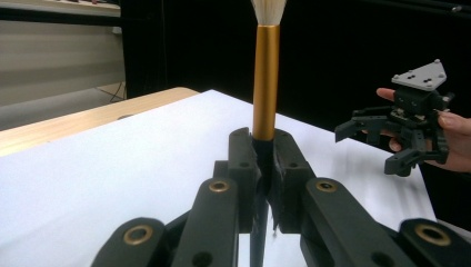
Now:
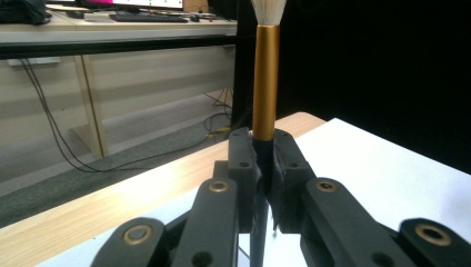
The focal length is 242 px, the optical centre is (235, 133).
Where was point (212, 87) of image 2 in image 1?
[104, 80]
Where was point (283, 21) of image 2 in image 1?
[175, 7]
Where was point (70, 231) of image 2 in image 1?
out of view
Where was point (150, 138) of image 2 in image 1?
hidden
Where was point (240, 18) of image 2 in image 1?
[123, 1]
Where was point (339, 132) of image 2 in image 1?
[211, 101]
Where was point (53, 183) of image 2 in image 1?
out of view
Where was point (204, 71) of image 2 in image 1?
[93, 61]
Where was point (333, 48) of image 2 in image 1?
[223, 34]
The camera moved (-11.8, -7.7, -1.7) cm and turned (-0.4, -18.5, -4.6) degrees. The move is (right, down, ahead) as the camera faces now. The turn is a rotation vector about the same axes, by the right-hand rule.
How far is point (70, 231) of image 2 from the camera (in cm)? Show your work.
Match in image 1: out of view, so can't triangulate
Depth by eye: about 31.3 cm
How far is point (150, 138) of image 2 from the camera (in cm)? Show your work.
Match in image 1: hidden, so can't triangulate
Depth by eye: about 172.2 cm
